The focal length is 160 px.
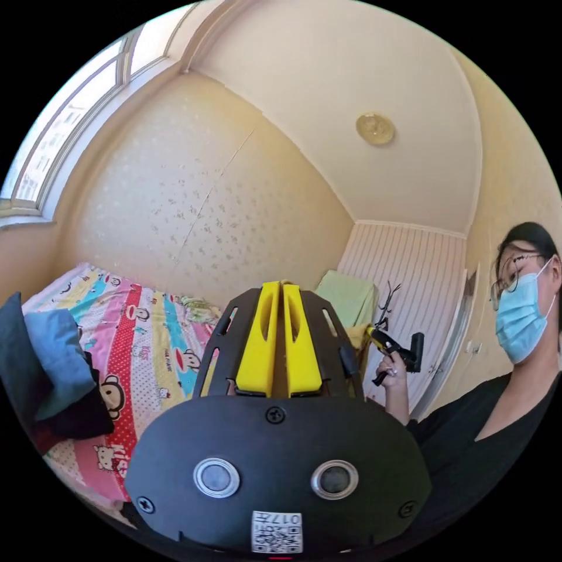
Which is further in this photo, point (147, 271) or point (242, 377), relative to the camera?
point (147, 271)

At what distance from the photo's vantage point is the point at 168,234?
136.1 centimetres

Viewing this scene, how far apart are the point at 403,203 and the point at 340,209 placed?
1.109m

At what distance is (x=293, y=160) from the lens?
1.924 metres

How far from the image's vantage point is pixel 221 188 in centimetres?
154.5

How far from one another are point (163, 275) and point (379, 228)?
339.4cm

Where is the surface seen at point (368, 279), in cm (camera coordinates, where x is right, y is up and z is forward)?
(143.0, 12.1, 255.5)

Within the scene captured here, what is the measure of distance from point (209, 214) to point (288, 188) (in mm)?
1130

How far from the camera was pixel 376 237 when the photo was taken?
2.652 m

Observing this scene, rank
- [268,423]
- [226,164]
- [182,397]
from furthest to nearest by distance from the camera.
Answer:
[226,164] > [182,397] > [268,423]

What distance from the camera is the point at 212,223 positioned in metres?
1.604

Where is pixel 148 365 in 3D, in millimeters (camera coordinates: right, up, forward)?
(-668, -389, 599)

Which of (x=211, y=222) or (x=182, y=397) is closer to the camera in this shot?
(x=182, y=397)

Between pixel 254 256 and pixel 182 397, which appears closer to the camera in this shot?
pixel 182 397

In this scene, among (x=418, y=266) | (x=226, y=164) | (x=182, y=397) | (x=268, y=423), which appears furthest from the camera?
(x=418, y=266)

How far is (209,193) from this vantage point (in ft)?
4.882

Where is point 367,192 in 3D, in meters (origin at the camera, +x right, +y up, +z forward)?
(1.341, 1.485, 2.166)

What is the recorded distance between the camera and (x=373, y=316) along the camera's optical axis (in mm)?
2315

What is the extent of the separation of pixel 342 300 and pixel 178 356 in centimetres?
225.1

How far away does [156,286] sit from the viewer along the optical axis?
1.395 metres

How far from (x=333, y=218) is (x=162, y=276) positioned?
266.5cm

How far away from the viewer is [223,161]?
144.9 centimetres

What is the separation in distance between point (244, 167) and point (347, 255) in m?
2.267
